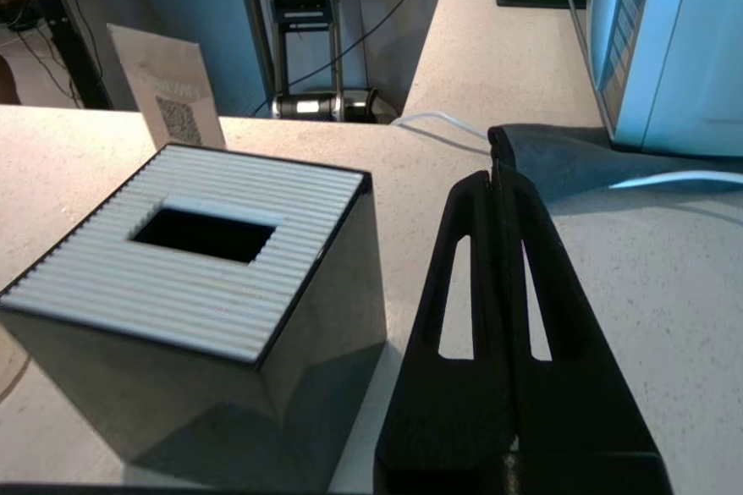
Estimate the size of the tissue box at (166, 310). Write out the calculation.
Physical size ≈ 20.9 cm
Opposite edges: (8, 287), (384, 342)
Apparent size = sqrt((384 - 8)^2 + (342 - 287)^2) = 380 px
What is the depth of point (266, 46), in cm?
165.0
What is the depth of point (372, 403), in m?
0.36
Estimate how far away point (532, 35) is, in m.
0.79
